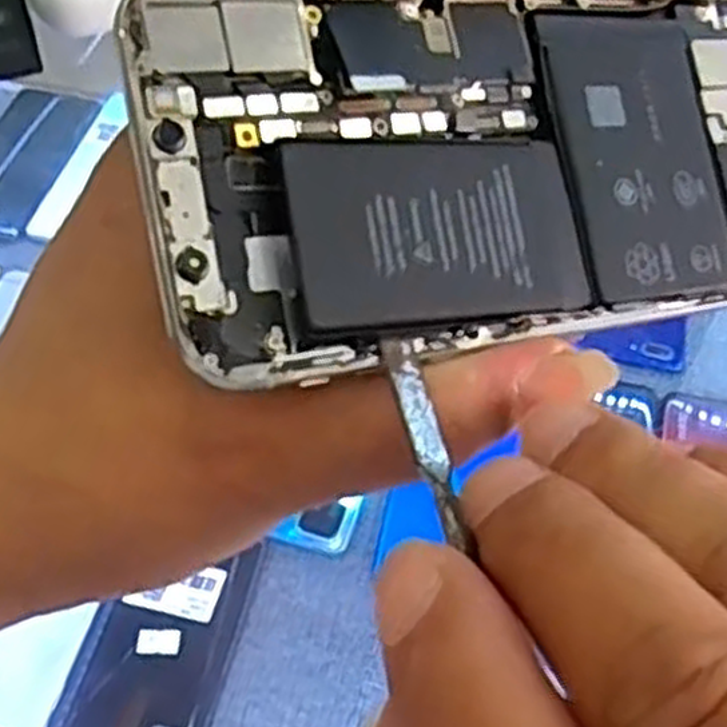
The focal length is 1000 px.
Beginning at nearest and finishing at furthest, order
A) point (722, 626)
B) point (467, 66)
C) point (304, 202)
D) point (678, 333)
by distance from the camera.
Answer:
point (722, 626), point (304, 202), point (467, 66), point (678, 333)

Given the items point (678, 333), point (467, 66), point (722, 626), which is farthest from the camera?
point (678, 333)

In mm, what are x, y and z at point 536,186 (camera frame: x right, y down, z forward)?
(33, -33, 187)

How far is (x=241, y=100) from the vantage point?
16.7 centimetres

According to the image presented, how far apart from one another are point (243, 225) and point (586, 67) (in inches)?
3.11

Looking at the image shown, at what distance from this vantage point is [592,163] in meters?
0.19

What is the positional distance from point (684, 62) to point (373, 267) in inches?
3.54

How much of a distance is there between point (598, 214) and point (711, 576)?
8.3 cm

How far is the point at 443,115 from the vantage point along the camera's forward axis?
182 millimetres

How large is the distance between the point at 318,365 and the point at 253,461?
2.2 cm

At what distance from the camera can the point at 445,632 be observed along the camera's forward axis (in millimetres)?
130

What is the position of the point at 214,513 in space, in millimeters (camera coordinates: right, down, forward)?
(-26, 27, 179)

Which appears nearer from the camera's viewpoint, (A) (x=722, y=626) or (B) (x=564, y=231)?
(A) (x=722, y=626)

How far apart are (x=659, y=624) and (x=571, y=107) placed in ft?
0.36

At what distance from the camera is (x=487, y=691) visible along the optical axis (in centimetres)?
12.3

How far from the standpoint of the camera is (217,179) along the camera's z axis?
165 millimetres

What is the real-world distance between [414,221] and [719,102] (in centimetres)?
8.3

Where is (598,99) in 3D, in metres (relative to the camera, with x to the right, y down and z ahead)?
(0.047, -0.052, 0.195)

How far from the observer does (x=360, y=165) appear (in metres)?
0.17

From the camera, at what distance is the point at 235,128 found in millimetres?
167

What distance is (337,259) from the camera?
166mm

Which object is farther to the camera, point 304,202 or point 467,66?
point 467,66
